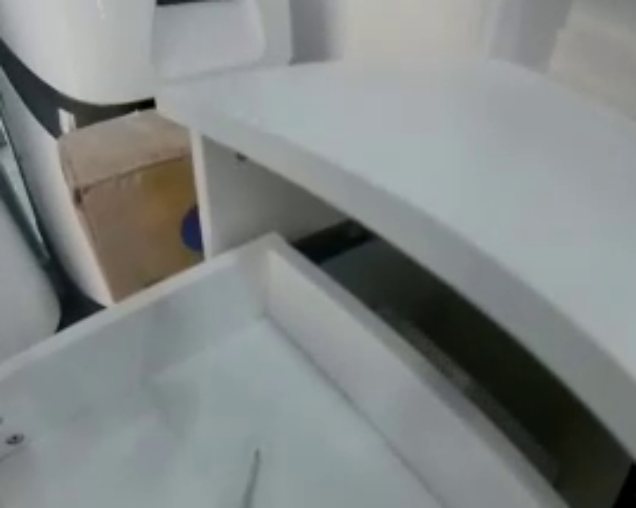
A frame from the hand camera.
Say the depth of the drawer near (378, 440). In centimetres, please. Answer in a sentence. -> It's 24.6cm away.
How far is the surface at (501, 248) from where the picture was taken (centimetres)? Tell me briefly. -> 10.2cm.
Give the depth of the surface at (219, 226) relative to the camera. In centimetres, please. Answer in a sentence. -> It's roughly 26.6cm from the lens.
